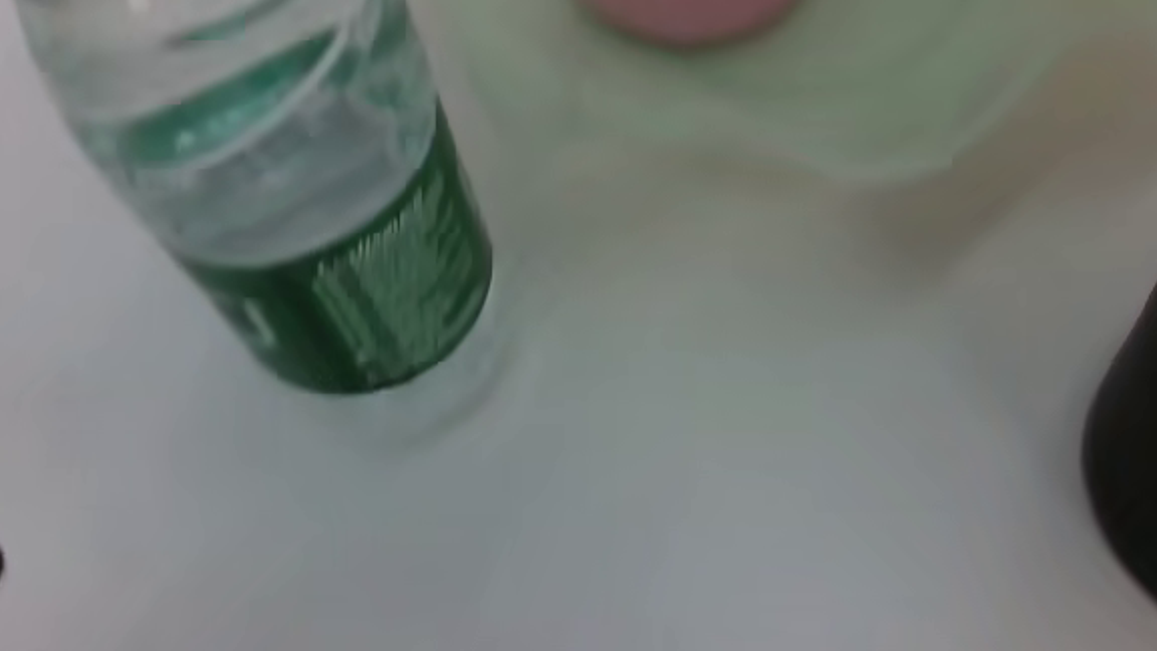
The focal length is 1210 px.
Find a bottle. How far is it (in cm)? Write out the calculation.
Pixel: (264, 151)
Opposite edges: (92, 160), (423, 47)
Apparent size = sqrt((423 - 92)^2 + (160 - 47)^2) = 350 px
Actual size: about 5.7 cm
Depth = focal length * actual size / apparent size = 1210 * 5.7 / 350 = 19.7 cm
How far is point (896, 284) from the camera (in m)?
0.280
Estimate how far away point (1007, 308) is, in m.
0.273
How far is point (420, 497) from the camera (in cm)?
27.2
